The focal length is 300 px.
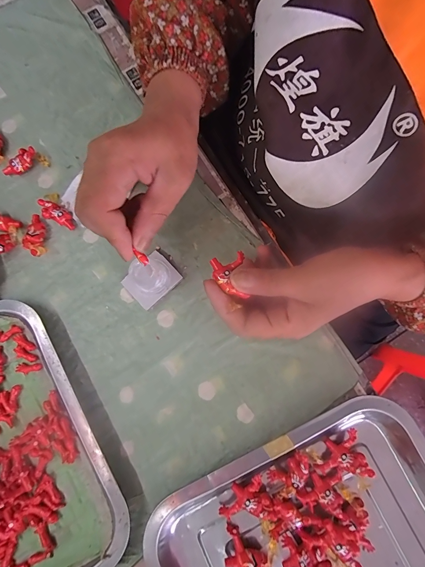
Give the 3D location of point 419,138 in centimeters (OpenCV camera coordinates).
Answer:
(14.4, -10.1, 20.8)

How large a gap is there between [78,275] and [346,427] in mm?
304

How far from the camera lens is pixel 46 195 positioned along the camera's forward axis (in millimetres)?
321

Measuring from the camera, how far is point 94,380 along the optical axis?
0.974ft

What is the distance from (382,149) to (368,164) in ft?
0.050

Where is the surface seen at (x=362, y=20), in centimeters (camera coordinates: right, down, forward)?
(9.2, -16.1, 18.3)

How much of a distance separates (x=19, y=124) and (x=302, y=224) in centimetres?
33.7

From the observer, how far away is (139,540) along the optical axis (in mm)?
265

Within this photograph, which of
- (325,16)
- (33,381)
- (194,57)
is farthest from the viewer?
(33,381)

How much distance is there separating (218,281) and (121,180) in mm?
104

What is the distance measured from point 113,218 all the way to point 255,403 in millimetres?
212

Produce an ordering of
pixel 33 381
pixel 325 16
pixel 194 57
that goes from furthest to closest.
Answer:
pixel 33 381 → pixel 194 57 → pixel 325 16

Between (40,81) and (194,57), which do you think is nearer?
(194,57)

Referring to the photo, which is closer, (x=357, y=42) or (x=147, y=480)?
(x=357, y=42)

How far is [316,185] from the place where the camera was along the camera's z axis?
0.875 ft

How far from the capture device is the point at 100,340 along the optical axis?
30.3cm

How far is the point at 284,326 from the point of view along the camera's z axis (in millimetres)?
238

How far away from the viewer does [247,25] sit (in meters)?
0.304

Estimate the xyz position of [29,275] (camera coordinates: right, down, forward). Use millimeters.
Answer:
(-194, -9, 316)

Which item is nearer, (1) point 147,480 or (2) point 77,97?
(1) point 147,480

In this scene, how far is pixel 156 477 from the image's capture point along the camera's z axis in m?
0.279

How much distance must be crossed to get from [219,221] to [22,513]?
12.85 inches

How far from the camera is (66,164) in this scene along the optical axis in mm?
335
